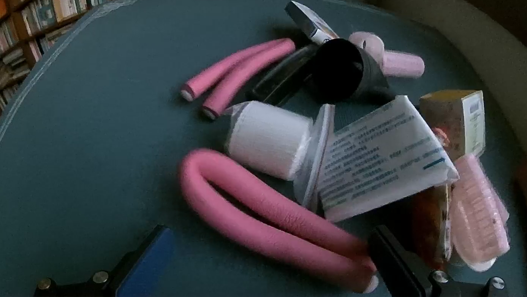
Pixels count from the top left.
Query: Not the length, the width: how wide is the bent pink foam roller?
Result: roughly 3 centimeters
Query: Work out whether the black cup or the printed white packet is the more distant one.
Result: the black cup
Query: closer to camera: the green table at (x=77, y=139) or the bent pink foam roller?
Result: the bent pink foam roller
Query: depth from camera for the white roll
Result: roughly 12 centimeters
